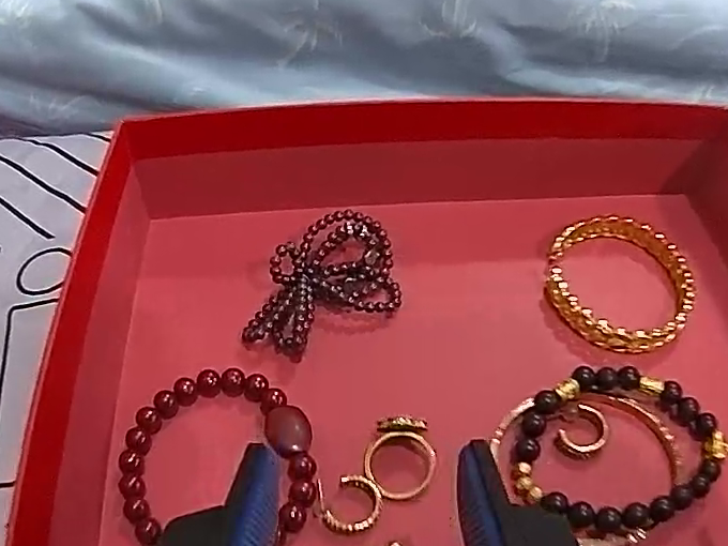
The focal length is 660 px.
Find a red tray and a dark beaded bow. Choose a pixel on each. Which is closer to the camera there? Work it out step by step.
Red tray: pixel (515, 169), depth ≈ 24.7 cm
Dark beaded bow: pixel (307, 271), depth ≈ 22.0 cm
Comparison: 22.0 < 24.7
Closer to the camera: dark beaded bow
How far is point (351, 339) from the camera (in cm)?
21.7
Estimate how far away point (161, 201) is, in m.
0.24
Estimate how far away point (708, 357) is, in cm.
21.0
